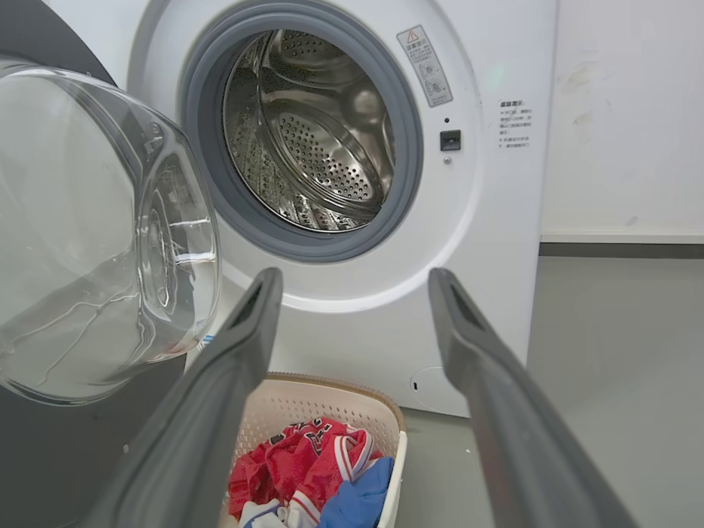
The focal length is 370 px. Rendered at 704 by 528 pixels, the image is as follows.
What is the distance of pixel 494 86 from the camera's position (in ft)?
1.168

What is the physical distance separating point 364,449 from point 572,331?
0.555 metres

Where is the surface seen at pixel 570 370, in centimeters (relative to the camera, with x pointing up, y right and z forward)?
(-20.4, 41.9, 71.4)

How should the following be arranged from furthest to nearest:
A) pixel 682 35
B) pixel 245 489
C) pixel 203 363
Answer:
pixel 682 35, pixel 245 489, pixel 203 363

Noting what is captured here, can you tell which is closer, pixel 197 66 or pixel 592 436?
pixel 197 66

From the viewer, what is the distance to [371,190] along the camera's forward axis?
0.885 meters

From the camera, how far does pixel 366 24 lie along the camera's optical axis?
0.378m

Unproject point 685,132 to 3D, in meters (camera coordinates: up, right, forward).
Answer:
(0.291, 0.741, 0.800)

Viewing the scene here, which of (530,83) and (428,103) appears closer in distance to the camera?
(530,83)

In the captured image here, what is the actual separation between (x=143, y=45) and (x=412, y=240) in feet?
1.415

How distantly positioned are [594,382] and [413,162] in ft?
1.830

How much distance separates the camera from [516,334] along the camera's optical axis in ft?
1.642

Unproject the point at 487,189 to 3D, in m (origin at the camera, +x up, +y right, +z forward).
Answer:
(0.083, 0.149, 0.410)

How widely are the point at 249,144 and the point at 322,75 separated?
0.719ft

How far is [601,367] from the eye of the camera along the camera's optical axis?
70.6 centimetres

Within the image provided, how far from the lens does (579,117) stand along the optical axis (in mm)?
852

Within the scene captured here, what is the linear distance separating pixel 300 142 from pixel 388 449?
2.221 ft

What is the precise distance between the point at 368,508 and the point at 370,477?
83 mm

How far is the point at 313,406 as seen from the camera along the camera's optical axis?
0.608m

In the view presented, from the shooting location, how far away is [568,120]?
86.2 centimetres

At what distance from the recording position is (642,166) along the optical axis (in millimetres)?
861

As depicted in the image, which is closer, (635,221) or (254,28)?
(254,28)

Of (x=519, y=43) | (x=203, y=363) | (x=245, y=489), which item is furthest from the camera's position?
(x=245, y=489)
